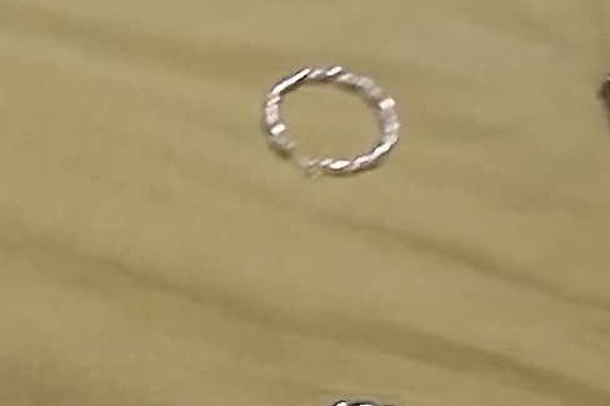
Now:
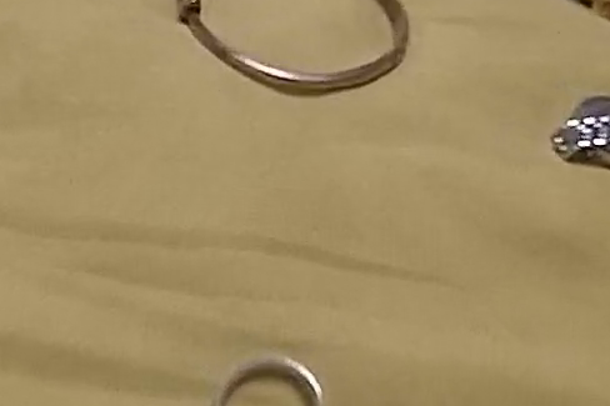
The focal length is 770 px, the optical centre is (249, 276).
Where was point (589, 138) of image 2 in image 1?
out of view
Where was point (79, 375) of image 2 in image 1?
out of view
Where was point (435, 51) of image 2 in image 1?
out of view
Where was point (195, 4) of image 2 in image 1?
out of view
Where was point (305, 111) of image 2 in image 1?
out of view
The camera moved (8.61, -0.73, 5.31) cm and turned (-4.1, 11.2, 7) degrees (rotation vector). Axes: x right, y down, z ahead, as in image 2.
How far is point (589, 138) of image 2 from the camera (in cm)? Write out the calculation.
In image 1: out of view, so can't triangulate
Depth ≈ 20.1 cm
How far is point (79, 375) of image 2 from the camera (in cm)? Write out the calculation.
In image 1: out of view, so can't triangulate
Depth ≈ 13.9 cm
